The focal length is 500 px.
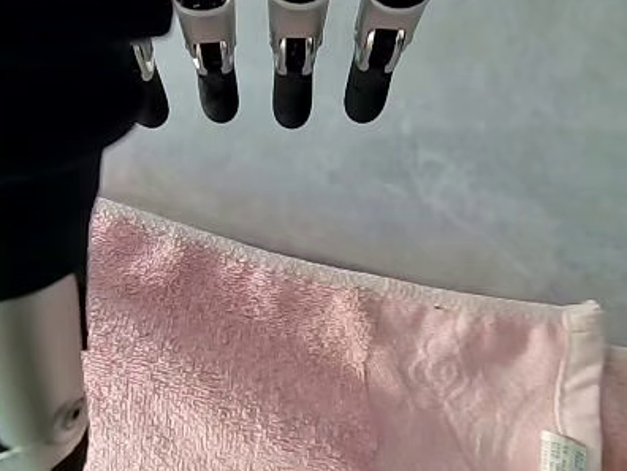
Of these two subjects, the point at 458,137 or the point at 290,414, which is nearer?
the point at 290,414

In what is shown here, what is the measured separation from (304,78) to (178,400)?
0.424 feet

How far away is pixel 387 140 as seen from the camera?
0.765ft

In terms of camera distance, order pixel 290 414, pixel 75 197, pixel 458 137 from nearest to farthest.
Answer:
pixel 75 197 < pixel 290 414 < pixel 458 137

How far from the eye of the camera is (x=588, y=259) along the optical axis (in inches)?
9.58

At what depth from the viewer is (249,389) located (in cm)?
19.8

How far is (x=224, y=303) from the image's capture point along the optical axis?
0.206 m

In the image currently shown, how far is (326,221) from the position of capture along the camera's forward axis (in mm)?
238

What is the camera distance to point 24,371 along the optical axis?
0.201ft

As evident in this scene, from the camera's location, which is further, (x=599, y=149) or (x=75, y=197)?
(x=599, y=149)

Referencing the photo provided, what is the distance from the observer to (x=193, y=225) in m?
0.235

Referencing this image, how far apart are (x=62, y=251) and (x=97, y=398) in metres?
0.157

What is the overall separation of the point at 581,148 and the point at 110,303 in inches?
8.37

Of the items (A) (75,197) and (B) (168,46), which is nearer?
(A) (75,197)

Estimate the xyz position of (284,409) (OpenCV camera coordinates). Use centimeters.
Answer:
(-1.2, 7.1, 19.8)

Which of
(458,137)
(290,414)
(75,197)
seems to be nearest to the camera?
(75,197)

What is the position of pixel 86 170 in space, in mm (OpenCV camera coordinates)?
(-26, -8, 56)

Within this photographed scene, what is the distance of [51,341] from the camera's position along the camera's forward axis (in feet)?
0.205

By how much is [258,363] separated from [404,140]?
0.386 feet

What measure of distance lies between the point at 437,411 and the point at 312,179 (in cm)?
11.4

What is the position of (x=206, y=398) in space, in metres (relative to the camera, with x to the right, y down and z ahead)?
(-0.043, 0.066, 0.194)

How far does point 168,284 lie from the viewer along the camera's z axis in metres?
0.204

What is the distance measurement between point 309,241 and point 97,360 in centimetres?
10.9
